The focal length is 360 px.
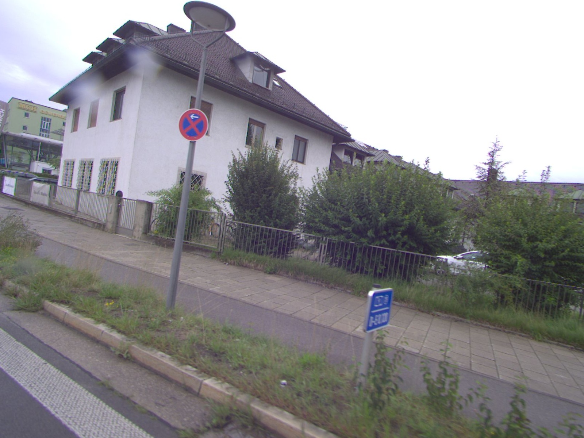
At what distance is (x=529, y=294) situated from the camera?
8.06 meters

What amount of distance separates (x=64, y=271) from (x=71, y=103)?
74.3ft

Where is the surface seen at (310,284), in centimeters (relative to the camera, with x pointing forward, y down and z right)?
(850, 151, 44)

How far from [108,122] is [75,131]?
6.84 metres

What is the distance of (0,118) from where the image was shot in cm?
3650

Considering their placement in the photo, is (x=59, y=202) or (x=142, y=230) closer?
(x=142, y=230)

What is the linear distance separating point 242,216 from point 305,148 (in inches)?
434

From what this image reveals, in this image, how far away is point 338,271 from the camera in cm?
882

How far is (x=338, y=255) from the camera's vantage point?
8.92 m

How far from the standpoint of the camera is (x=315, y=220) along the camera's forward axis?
373 inches

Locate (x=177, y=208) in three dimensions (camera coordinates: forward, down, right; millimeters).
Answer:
(11062, -296, -3415)

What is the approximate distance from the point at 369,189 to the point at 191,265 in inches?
189

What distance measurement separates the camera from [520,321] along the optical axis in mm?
7008

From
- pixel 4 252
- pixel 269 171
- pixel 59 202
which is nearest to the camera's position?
pixel 4 252

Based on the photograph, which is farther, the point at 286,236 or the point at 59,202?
the point at 59,202

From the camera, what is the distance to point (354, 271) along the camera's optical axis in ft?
31.6

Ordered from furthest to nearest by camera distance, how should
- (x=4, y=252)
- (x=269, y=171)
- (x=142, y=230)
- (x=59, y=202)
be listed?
(x=59, y=202), (x=142, y=230), (x=269, y=171), (x=4, y=252)

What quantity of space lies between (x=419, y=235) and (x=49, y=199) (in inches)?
633

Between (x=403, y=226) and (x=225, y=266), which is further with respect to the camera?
(x=225, y=266)

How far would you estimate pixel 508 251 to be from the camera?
8213 mm

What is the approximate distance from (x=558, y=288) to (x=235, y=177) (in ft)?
28.5

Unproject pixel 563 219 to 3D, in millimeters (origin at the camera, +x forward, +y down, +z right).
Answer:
(8330, -2, 6598)

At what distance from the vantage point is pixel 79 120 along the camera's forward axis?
22077mm
